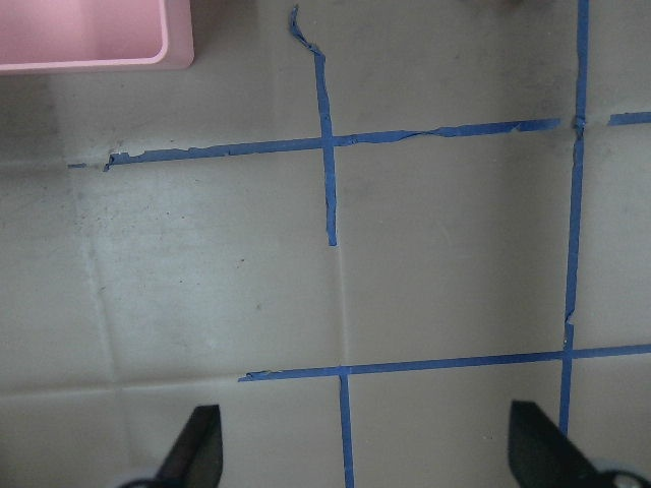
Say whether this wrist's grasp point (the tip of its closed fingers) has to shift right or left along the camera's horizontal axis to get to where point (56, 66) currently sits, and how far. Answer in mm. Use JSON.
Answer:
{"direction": "left", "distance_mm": 209}

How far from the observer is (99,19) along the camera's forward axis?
420 mm

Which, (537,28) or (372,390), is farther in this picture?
(372,390)

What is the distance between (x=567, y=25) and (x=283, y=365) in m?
0.431

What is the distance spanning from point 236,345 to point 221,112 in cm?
23.9

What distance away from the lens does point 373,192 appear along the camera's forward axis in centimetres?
46.1

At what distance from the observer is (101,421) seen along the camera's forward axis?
52.1 cm

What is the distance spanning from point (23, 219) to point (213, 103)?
22.4 centimetres

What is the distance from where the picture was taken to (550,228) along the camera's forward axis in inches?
18.51

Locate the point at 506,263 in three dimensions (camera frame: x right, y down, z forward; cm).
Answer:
(17.7, 2.4, 47.9)

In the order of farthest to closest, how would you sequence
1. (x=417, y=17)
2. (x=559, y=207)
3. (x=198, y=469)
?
(x=559, y=207)
(x=417, y=17)
(x=198, y=469)

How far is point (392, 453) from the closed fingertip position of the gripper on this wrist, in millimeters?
418

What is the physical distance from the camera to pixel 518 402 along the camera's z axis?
1.696ft

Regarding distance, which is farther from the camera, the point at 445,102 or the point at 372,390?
the point at 372,390

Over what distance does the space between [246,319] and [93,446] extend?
237 mm

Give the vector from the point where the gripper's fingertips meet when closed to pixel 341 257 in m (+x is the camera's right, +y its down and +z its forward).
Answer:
(-0.001, -0.043, 0.317)

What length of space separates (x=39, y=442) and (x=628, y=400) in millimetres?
660

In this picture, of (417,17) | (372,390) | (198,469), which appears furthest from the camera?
(372,390)

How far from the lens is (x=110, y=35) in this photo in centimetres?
42.3

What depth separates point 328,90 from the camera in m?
0.438

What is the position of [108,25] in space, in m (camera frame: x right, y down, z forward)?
(-0.201, -0.193, 0.421)

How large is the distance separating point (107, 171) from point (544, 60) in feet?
1.398

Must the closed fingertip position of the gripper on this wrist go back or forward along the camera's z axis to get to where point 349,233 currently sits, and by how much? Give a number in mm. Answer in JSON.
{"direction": "forward", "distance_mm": 311}

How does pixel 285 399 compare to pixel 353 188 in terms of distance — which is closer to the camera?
pixel 353 188

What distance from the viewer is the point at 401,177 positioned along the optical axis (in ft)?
1.501

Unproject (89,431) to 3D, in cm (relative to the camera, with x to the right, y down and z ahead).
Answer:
(-27.2, 21.4, 52.4)

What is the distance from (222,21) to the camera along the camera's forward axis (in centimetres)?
42.3
